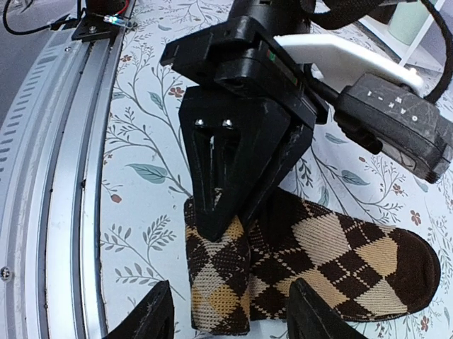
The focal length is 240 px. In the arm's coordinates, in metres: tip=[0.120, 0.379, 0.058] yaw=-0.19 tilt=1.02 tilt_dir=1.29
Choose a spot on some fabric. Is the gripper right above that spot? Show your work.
Fabric: at (356, 261)
Going straight down, the gripper lands at: (226, 292)
Offset right in the picture ≈ 0.095 m
Offset up in the picture ≈ 0.015 m
Picture right, in the arm's axes = (cos(yaw), sin(yaw)) = (cos(-0.19), sin(-0.19)) = (0.982, -0.189)
Picture up, in the arm's axes = (-sin(yaw), cos(yaw)) = (0.189, 0.982)
Move = offset right × picture right + offset up × picture up = 0.095 × (0.982, -0.189) + 0.015 × (0.189, 0.982) = (0.096, -0.003) m
Target = tip + move = (0.120, 0.379) + (0.096, -0.003) = (0.216, 0.376) m
Length of the move = √(0.096² + (-0.003)²) = 0.096 m
Lined up (within 0.02 m)? 0.096 ≥ 0.02, so no
